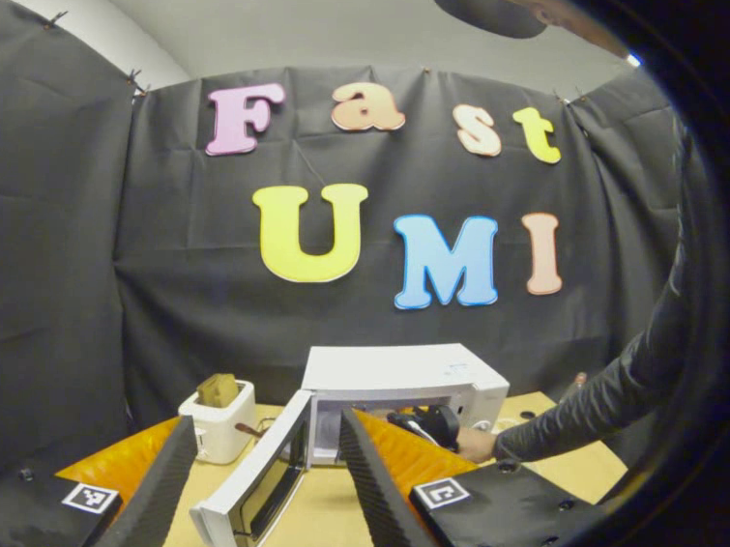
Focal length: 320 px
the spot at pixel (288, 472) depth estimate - 548mm
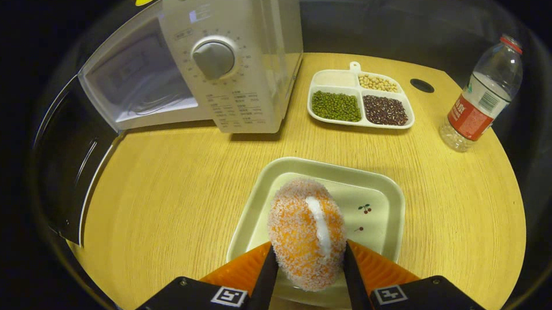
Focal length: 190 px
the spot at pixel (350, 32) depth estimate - 320mm
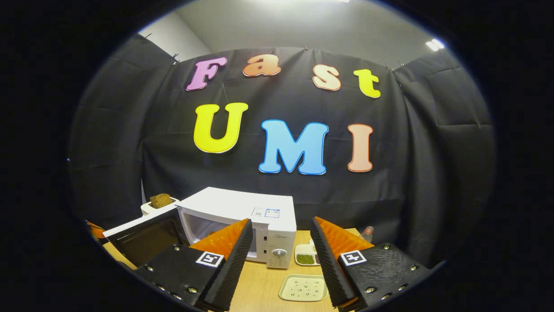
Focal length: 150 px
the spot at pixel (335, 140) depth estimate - 676mm
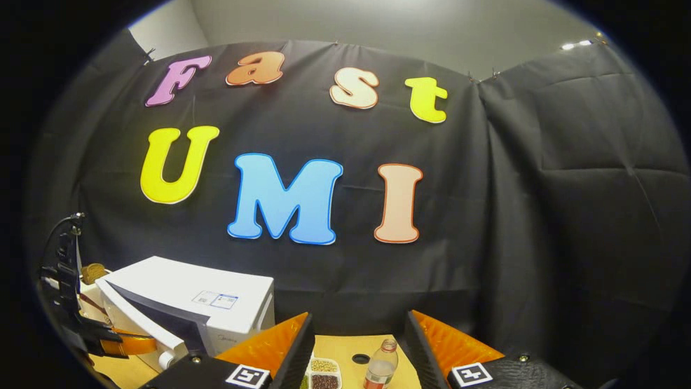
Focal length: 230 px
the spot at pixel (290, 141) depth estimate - 670mm
